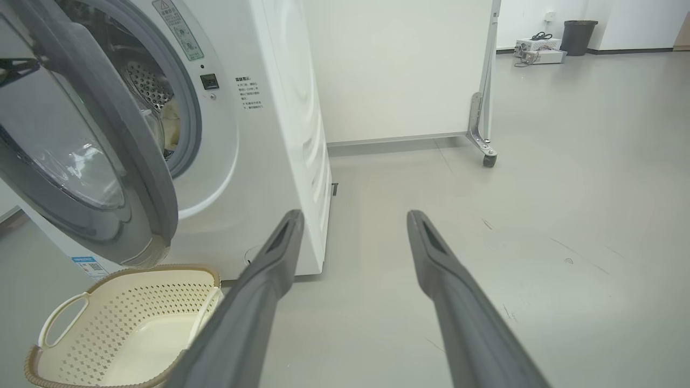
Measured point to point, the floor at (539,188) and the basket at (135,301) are 1139 millimeters apart.
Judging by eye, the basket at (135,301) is 553 millimeters from the camera.
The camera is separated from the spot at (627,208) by 708 millimeters.
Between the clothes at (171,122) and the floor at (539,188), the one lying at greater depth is the floor.
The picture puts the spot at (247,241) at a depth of 548 millimeters.
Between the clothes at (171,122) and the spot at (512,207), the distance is 917 millimeters.
